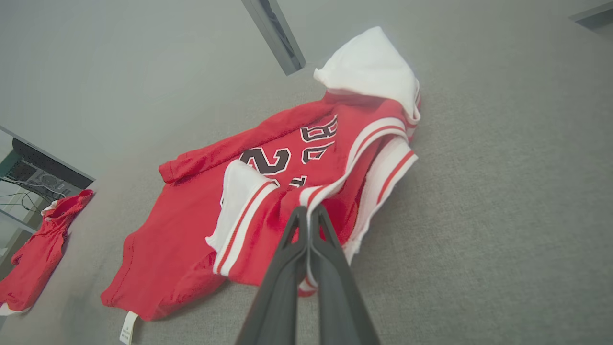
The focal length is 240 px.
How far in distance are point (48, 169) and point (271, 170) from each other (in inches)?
61.29

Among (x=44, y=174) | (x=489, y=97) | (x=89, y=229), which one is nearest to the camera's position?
(x=489, y=97)

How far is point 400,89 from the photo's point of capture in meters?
0.192

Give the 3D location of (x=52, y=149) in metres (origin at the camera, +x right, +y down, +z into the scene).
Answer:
(-0.947, -0.081, 0.853)

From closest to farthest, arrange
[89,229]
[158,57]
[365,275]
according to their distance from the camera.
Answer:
[365,275]
[89,229]
[158,57]

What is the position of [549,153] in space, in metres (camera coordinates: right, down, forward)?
(0.177, -0.013, 0.165)

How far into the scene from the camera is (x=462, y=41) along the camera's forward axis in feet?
0.917

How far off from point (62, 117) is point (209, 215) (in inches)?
34.49

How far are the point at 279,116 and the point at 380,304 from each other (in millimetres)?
227

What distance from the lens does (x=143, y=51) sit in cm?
62.7

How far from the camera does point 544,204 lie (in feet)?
0.489

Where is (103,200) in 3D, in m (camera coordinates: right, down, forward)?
(-0.409, 0.059, 0.471)

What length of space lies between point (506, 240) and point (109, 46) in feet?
2.884

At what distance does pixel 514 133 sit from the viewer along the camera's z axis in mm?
184

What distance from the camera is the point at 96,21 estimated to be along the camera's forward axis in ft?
1.848

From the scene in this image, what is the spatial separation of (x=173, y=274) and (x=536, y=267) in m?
0.303

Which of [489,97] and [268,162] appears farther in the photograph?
[268,162]

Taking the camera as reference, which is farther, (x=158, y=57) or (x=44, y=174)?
(x=44, y=174)

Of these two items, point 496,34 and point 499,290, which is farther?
point 496,34

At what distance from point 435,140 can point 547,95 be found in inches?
3.87

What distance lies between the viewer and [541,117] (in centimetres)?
18.2

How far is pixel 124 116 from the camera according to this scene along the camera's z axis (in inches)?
30.36

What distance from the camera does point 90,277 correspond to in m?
0.329
